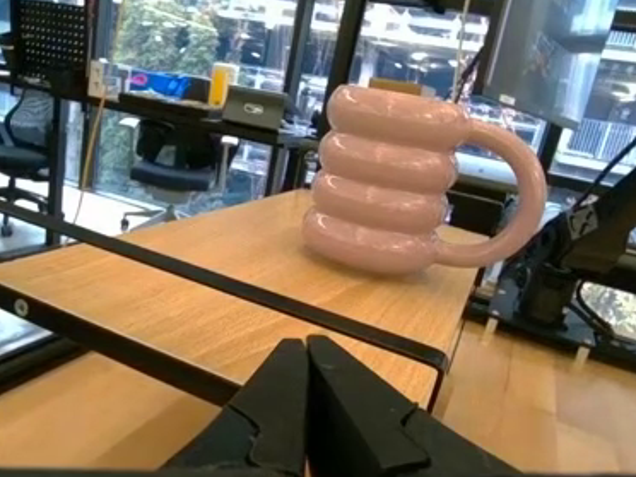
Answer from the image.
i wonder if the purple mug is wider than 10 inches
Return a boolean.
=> False
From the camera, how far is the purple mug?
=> About 12.1 inches
